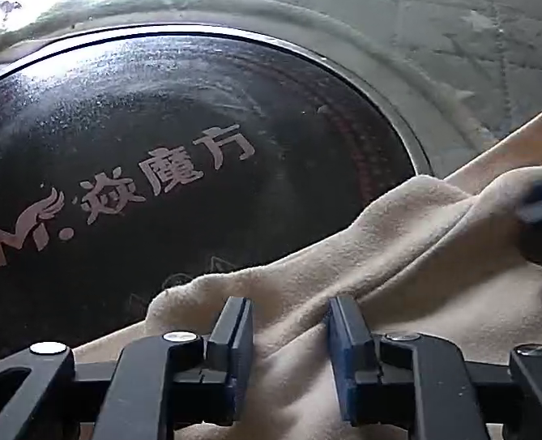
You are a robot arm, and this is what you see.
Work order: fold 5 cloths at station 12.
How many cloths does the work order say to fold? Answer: The work order says to fold 5 cloths.
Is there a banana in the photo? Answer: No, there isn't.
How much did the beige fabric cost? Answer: Can't tell from the photo.
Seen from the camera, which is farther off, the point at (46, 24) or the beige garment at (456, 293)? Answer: The point at (46, 24).
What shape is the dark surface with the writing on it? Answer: Round.
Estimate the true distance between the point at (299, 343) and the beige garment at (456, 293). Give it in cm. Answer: ~5.0cm.
